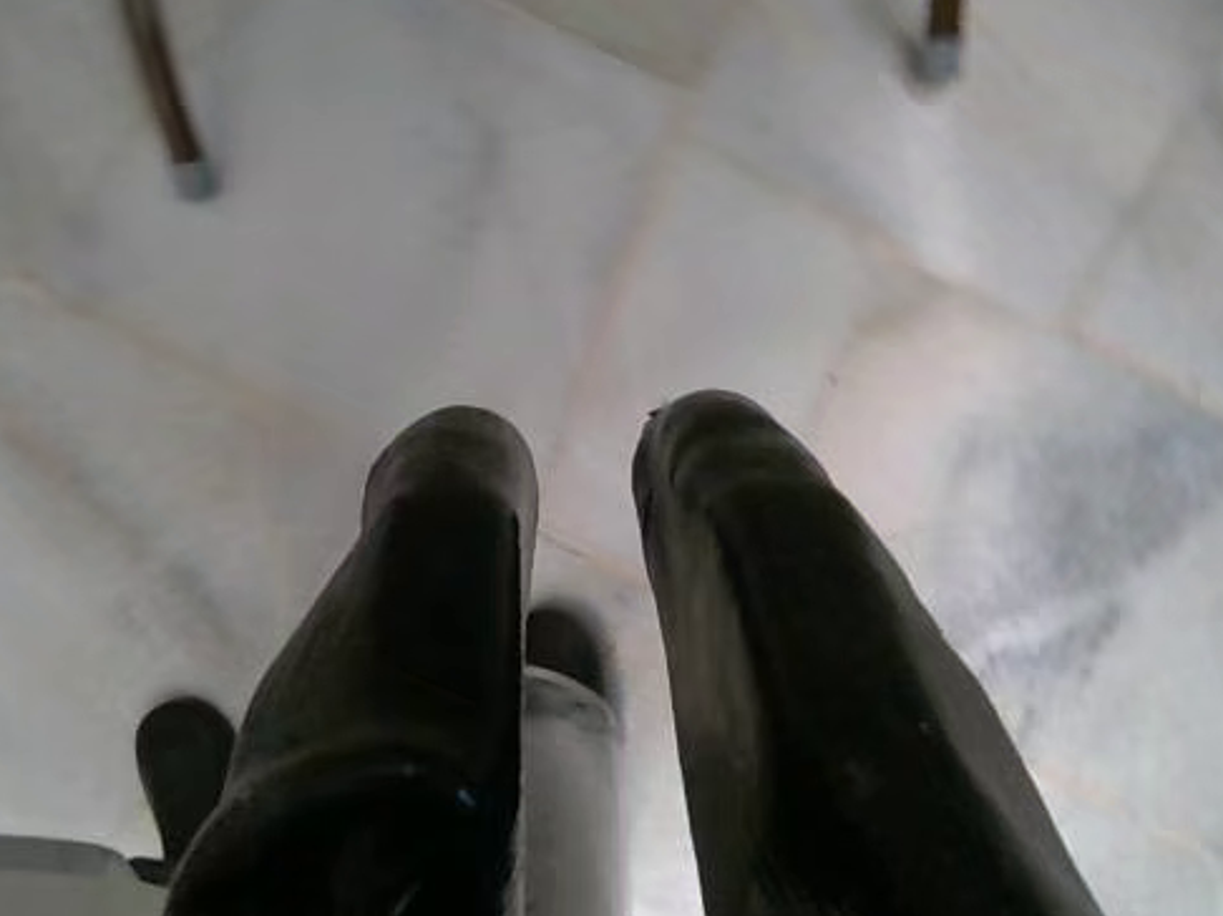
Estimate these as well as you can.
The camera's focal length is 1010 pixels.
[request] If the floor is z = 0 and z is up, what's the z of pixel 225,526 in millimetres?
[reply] 0
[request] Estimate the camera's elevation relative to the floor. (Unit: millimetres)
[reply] 653
